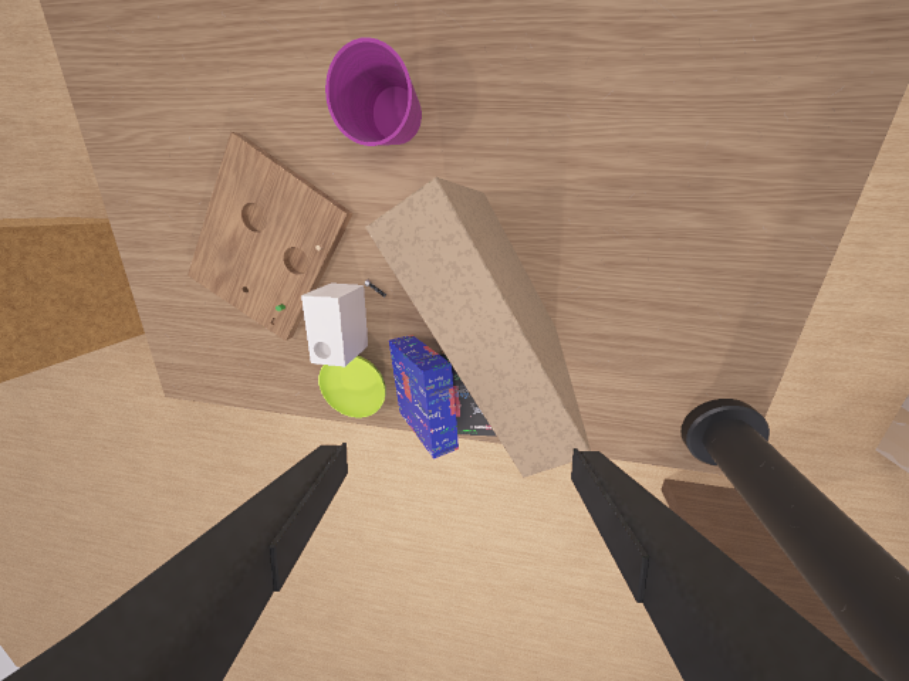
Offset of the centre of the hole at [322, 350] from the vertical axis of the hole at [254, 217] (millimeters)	181
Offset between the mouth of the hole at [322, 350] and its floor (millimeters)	12
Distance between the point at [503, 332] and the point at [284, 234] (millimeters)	364
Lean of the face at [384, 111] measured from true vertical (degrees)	90
